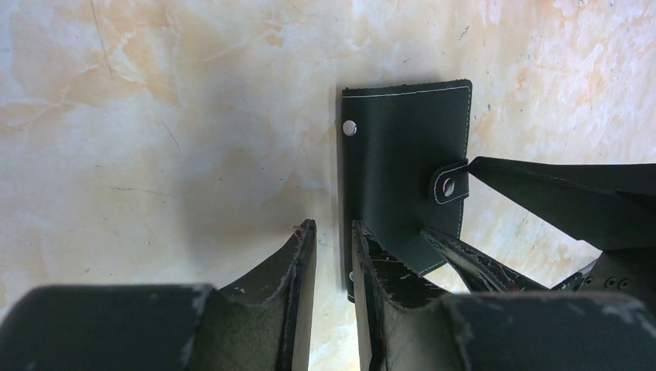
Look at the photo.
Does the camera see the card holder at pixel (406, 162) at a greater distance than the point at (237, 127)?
Yes.

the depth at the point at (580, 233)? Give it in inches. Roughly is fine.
6 inches.

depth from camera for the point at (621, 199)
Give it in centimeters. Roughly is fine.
13 centimeters.

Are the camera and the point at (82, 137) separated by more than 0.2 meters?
No.

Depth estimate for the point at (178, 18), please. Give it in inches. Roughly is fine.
4 inches.

